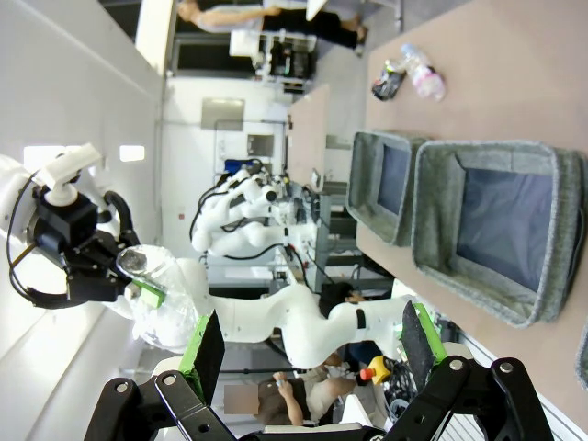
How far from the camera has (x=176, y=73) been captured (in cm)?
523.0

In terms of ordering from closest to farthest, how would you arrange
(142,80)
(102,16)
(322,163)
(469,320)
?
(469,320), (322,163), (102,16), (142,80)

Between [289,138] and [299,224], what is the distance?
0.772m

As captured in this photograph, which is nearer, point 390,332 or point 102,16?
point 390,332

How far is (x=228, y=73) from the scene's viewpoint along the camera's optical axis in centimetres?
538.7

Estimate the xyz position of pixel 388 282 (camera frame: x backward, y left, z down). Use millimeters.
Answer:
(-2299, -679, 378)

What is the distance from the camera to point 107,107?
2906 mm

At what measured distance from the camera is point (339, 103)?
365.1 centimetres

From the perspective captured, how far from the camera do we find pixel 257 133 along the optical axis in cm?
546.3

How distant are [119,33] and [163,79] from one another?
2233 mm

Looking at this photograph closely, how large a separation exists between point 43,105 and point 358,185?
220.1 cm

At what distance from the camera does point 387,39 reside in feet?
8.120

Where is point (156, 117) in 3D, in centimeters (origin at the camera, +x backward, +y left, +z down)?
(-494.3, 220.7, -182.1)

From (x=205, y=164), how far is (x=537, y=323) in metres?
5.489

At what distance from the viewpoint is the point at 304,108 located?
6.778ft

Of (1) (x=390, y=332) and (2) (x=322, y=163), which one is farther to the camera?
(2) (x=322, y=163)

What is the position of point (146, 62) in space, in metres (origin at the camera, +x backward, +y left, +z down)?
(-4.049, 2.074, -2.363)

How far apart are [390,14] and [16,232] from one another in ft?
9.807

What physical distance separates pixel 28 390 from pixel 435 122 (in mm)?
2481

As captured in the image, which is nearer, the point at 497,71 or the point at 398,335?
the point at 497,71

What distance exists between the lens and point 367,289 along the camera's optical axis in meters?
2.336

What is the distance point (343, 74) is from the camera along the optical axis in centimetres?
350.3

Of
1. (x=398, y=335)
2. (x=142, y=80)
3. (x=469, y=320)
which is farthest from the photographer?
(x=142, y=80)
